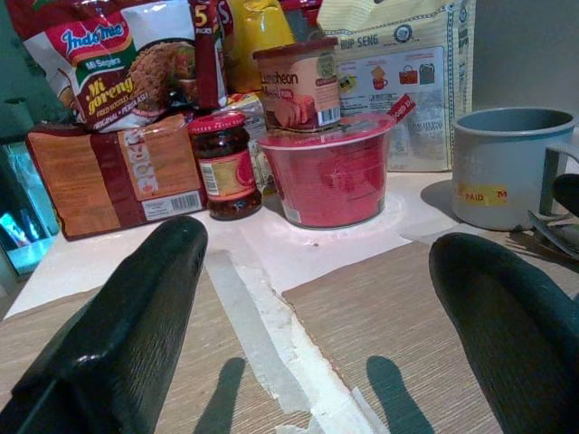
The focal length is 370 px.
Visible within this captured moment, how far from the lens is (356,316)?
0.735 feet

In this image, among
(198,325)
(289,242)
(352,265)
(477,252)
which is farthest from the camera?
(289,242)

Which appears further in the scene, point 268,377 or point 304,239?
point 304,239

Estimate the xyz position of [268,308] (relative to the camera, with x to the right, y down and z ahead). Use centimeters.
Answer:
(-1.7, 6.3, 24.7)

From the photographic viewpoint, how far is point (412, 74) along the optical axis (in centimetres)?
37.6

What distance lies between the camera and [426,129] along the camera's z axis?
39.9 centimetres

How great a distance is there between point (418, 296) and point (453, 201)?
0.120 metres

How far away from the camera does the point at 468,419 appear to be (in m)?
0.154

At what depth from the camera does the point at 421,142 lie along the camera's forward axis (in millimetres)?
410

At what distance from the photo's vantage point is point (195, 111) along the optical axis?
39.9cm

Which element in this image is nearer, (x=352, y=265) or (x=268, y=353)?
(x=268, y=353)

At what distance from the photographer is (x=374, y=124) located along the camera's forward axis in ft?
1.084

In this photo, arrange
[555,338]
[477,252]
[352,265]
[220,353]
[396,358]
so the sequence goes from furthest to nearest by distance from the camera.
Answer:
[352,265], [220,353], [396,358], [477,252], [555,338]

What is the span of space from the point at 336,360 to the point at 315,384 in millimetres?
19

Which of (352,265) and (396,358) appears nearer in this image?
(396,358)

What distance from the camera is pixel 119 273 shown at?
0.236ft

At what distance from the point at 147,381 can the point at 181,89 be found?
1.219ft

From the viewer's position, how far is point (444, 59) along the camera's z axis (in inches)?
14.06

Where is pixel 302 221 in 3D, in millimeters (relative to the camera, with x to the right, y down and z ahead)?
(8, 7, 348)

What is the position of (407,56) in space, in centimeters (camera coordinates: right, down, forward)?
(11.4, -15.9, 36.9)

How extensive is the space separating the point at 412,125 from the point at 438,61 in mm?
70

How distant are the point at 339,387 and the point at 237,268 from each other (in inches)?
5.80

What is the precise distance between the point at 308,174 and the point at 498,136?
144 mm
